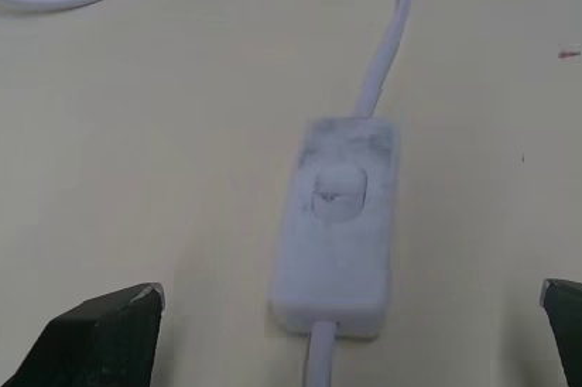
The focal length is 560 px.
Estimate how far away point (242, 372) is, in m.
0.12
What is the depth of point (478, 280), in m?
0.13
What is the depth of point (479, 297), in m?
0.12
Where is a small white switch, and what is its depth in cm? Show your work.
Pixel: (339, 189)
Edges: (314, 189), (363, 196)
Apparent size = sqrt((363 - 314)^2 + (196 - 189)^2) = 49 px
Actual size: about 1.1 cm
Distance from the camera = focal length * actual size / apparent size = 560 * 1.1 / 49 = 12.6 cm
